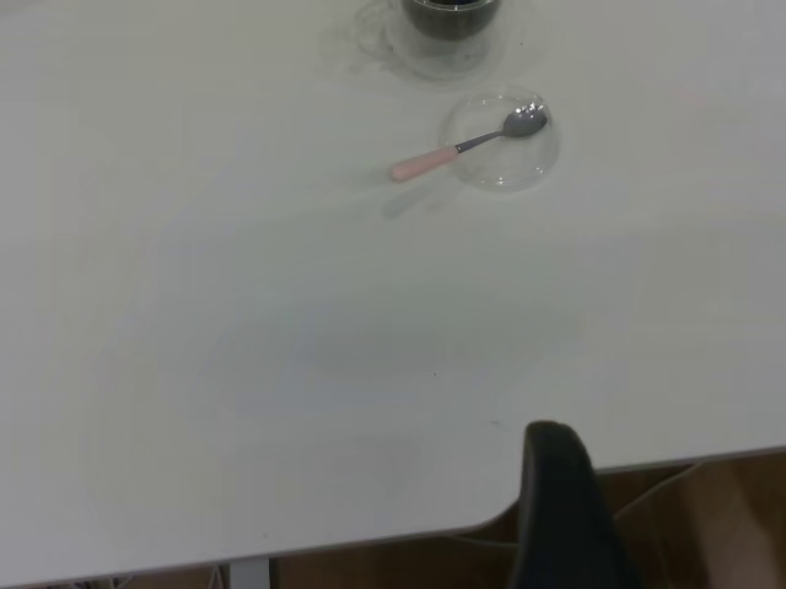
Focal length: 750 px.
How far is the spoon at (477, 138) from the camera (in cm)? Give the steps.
Real size ≈ 12.6 cm
Edge pixels: (389, 171), (545, 114)
Size in pixels = √((545 − 389)² + (171 − 114)²) = 166 px
Distance = focal length × real size / size in pixels = 750 × 12.6 / 166 = 56.9 cm
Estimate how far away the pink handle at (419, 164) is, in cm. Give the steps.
Real size ≈ 5.3 cm
Edge pixels: (390, 176), (455, 150)
Size in pixels = √((455 − 390)² + (176 − 150)²) = 70 px
Distance = focal length × real size / size in pixels = 750 × 5.3 / 70 = 56.8 cm
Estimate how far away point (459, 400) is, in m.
0.483
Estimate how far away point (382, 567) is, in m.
1.285
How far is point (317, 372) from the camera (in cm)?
49.2
